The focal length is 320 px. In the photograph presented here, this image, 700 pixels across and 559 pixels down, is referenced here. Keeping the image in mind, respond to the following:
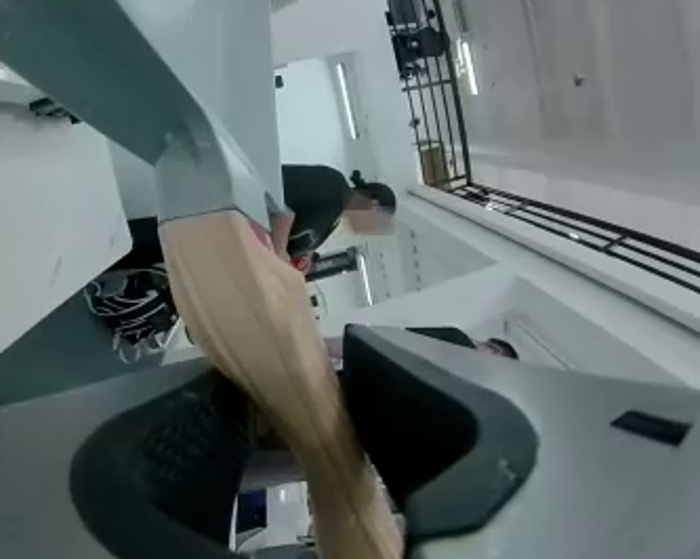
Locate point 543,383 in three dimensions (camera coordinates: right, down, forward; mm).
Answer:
(46, 27, 75)

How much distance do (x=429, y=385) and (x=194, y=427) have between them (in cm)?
6.2

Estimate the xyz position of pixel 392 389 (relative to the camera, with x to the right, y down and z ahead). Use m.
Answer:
(0.012, 0.033, 0.097)

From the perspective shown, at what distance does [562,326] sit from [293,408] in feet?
7.406

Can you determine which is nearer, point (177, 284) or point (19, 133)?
point (177, 284)

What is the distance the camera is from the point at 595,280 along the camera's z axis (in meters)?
1.830

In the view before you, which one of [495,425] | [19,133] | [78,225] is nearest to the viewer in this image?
[495,425]

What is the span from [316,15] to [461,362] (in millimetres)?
2838

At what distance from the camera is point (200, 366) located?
93mm

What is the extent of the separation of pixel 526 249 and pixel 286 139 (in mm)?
3744

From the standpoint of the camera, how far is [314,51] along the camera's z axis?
7.081 ft

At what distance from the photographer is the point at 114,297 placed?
1.322 meters

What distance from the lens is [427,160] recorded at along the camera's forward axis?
4325mm

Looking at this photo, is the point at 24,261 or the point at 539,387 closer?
the point at 539,387

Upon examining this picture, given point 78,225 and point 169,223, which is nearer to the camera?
point 169,223

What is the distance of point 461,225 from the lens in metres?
3.129

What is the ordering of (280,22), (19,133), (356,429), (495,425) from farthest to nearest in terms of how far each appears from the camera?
(280,22) → (19,133) → (356,429) → (495,425)

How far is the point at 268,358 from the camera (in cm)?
9.1

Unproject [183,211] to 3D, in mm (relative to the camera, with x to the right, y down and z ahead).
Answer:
(-48, -18, 83)

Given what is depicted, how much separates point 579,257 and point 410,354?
2.373 meters

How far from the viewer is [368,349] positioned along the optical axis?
105 millimetres

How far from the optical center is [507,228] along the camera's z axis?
261.4 cm
